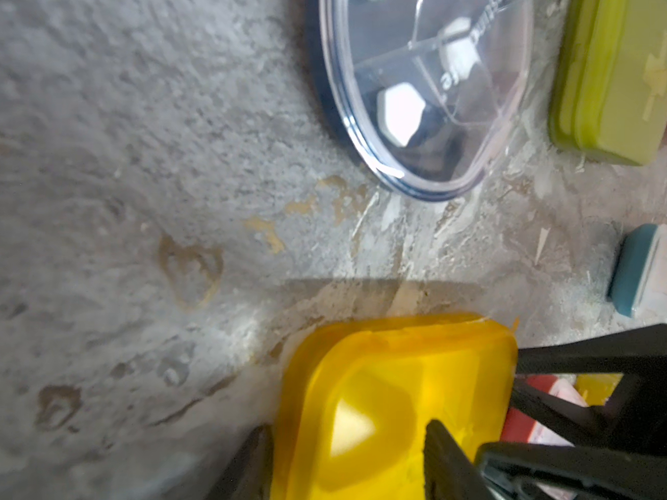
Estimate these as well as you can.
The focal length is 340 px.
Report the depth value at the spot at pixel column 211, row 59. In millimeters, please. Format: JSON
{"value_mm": 69}

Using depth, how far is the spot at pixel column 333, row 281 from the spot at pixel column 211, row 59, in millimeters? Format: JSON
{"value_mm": 59}

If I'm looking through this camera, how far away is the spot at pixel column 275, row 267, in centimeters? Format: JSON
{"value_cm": 8.7}

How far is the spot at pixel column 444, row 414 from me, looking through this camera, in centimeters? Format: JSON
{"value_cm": 11.6}

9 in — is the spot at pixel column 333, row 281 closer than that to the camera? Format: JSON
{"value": true}

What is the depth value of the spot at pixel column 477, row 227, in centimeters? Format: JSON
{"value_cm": 13.5}

